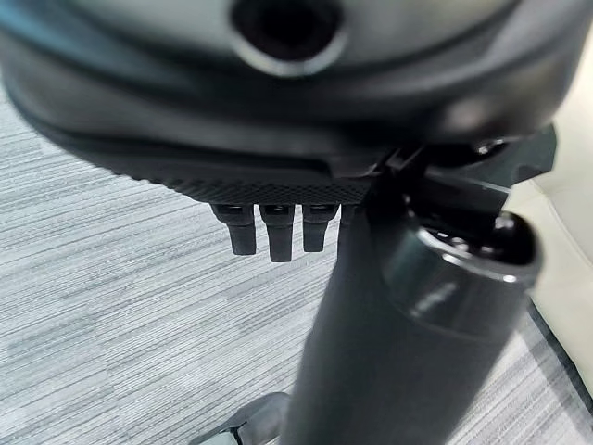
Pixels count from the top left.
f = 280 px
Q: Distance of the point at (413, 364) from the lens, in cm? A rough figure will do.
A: 6 centimetres.
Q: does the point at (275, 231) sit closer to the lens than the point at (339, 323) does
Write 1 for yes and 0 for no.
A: 0
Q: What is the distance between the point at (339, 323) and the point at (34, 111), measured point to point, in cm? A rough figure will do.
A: 8 centimetres.
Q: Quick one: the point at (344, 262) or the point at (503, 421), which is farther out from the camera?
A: The point at (503, 421).
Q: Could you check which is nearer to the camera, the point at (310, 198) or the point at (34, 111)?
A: The point at (34, 111).
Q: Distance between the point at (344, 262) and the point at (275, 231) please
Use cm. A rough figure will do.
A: 9 centimetres.
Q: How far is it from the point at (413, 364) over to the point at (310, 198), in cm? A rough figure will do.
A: 5 centimetres.
